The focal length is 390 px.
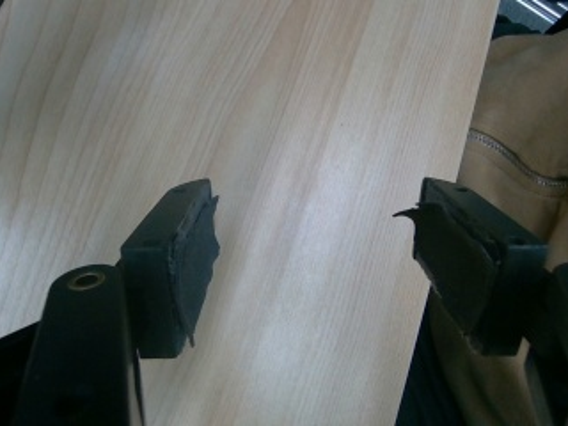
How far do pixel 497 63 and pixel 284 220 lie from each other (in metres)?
0.207

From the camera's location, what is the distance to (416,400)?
0.863 feet

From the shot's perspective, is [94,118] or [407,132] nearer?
[94,118]

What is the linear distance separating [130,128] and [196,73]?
4.3cm

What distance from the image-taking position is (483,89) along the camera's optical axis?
255mm

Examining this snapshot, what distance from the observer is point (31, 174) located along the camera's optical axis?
171 mm

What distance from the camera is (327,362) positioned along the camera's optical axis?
0.195 meters

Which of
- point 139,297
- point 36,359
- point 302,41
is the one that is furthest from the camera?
point 302,41

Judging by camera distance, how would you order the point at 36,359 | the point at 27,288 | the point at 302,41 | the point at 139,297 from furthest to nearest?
1. the point at 302,41
2. the point at 27,288
3. the point at 139,297
4. the point at 36,359

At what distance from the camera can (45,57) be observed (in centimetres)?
17.8

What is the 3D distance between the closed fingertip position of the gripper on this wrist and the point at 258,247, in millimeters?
89

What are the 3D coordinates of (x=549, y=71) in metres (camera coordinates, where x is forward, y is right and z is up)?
(0.257, 0.181, 0.096)

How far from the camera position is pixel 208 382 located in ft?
0.588

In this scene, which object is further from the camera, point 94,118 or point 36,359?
point 94,118

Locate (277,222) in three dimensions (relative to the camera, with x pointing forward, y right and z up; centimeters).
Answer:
(19.6, -0.3, -0.5)

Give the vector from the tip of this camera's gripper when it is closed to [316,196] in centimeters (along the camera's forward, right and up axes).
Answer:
(9.6, 1.1, 0.4)

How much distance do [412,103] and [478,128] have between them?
2.05 inches

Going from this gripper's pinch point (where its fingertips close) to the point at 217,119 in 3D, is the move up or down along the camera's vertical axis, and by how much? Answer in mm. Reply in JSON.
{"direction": "up", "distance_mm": 42}

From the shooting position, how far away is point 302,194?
201mm

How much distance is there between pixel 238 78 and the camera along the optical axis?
20.0 centimetres

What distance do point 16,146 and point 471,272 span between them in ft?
0.613

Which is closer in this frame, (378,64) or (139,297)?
(139,297)

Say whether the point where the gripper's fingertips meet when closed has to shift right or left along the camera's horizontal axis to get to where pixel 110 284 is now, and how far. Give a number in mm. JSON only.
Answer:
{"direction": "left", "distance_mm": 38}

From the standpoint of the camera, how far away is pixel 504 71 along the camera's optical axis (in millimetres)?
263

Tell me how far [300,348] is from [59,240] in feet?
0.404

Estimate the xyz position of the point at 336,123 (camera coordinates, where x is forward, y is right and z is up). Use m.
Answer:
(0.211, 0.029, 0.049)

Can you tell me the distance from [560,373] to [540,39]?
1.024 feet
